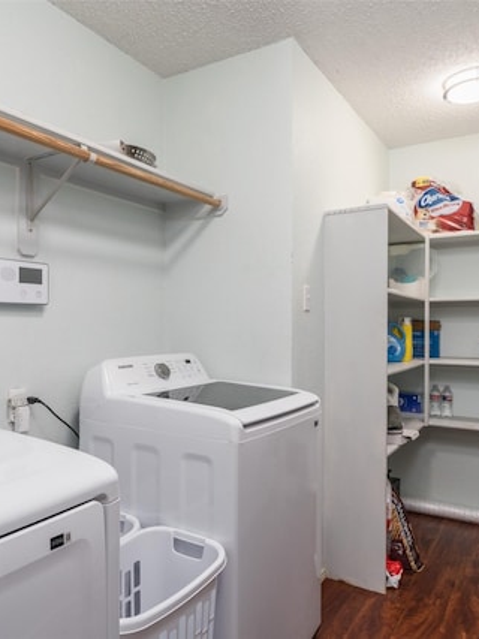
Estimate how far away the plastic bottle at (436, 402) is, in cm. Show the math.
Edge pixels: (435, 384), (435, 416)
Physical size ≈ 20.9 cm
Size in the image = 416 - 384 = 32 px
Focal length ≈ 490 px
Distance = focal length · physical size / size in the image = 490 · 20.9 / 32 = 320.0 cm
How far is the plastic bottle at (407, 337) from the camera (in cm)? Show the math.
Edge pixels: (406, 317), (408, 361)
Physical size ≈ 25.1 cm
Size in the image = √((408 - 406)² + (361 - 317)²) = 44 px
Distance = focal length · physical size / size in the image = 490 · 25.1 / 44 = 279.5 cm
